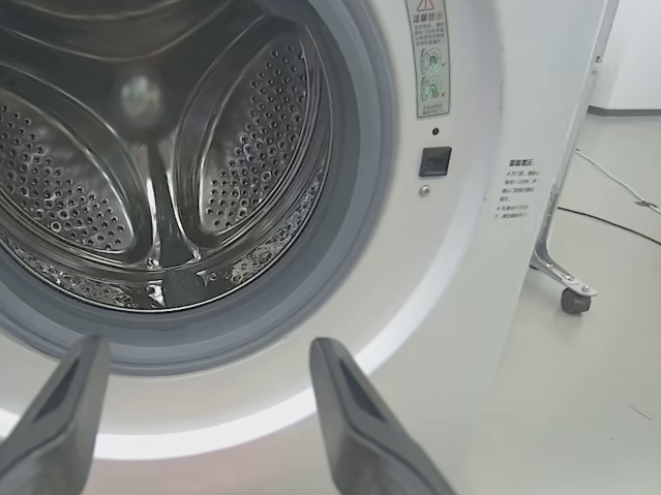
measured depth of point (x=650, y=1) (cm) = 296.6
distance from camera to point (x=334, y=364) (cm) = 9.5
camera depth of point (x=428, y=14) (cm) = 32.5
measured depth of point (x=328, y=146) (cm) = 36.8
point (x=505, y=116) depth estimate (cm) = 35.5
